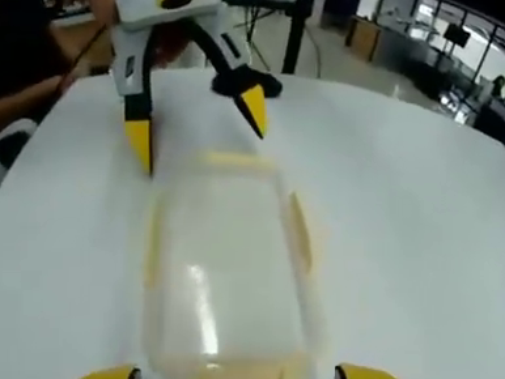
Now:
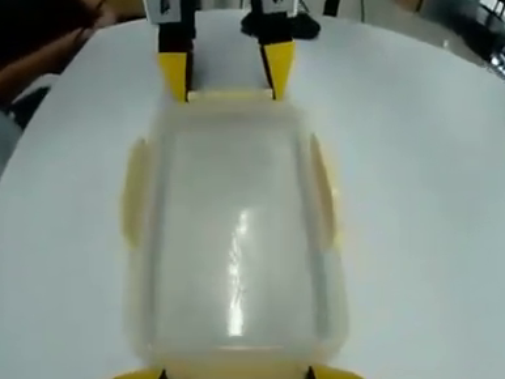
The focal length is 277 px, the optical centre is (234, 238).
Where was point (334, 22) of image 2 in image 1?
[294, 80]
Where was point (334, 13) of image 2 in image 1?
[292, 71]
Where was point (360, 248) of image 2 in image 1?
[330, 280]
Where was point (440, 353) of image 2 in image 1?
[415, 363]
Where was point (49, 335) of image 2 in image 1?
[38, 369]
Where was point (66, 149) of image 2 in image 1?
[52, 192]
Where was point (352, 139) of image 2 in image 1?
[316, 187]
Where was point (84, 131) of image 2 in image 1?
[69, 176]
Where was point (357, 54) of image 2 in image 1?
[318, 109]
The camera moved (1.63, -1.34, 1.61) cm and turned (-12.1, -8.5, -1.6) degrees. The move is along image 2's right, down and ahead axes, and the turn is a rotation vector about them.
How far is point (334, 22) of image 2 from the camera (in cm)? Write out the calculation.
Match in image 1: (294, 80)
Lens distortion: too large to triangulate
Depth by eye ≈ 31.4 cm
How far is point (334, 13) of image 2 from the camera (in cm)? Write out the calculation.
Match in image 1: (292, 71)
Lens distortion: too large to triangulate
Depth by eye ≈ 47.9 cm
